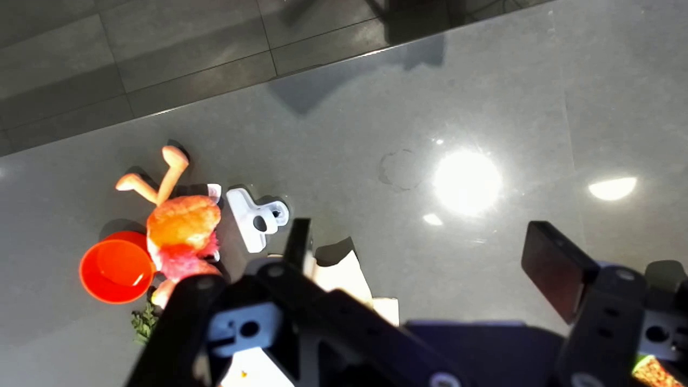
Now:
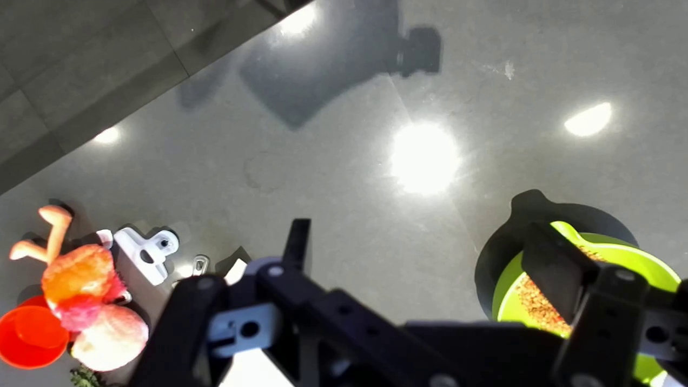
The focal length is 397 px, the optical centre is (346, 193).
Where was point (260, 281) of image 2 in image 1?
on the gripper
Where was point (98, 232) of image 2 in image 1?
[209, 185]
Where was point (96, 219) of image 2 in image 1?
[210, 171]
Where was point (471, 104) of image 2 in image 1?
[641, 159]
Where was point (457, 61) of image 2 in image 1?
[641, 113]
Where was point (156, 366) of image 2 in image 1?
on the gripper
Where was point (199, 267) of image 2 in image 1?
hidden
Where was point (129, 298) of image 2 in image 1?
[217, 258]
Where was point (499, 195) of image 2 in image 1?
[636, 256]
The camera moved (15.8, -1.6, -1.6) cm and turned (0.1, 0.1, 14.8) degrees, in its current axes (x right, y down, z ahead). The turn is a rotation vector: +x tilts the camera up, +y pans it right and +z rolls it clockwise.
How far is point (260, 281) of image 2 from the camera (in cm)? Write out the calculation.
Same point in image 1: it moves with the camera, so can't triangulate
Estimated depth ≈ 11.0 cm
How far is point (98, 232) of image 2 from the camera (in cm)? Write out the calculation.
Same point in image 1: (209, 185)
Lens distortion: small
Without the rotation = (209, 185) rotated by (-0.1, -0.1, -14.8) degrees = (211, 221)
Disparity in x = 211 - 98 = 113 px
Pixels from centre = 211 - 346 = -135 px
Depth = (focal length × move right - pixels from centre × move ahead) / disparity = (397 × 15.8 - (-135) × (-1.6)) / 113 = (6272.6 - 216) / 113 = 6056.6 / 113 = 53.6 cm
